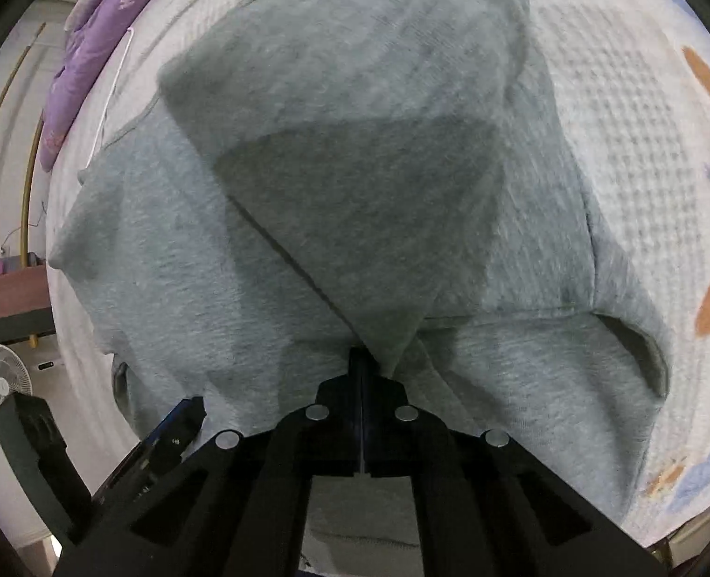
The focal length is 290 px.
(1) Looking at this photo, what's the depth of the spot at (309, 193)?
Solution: 116 millimetres
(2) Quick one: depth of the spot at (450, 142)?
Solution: 95 millimetres
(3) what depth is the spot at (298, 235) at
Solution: 120 millimetres
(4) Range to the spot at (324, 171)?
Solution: 114 millimetres
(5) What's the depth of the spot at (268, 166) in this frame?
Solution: 122 millimetres
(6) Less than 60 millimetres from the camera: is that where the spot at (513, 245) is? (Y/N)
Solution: N
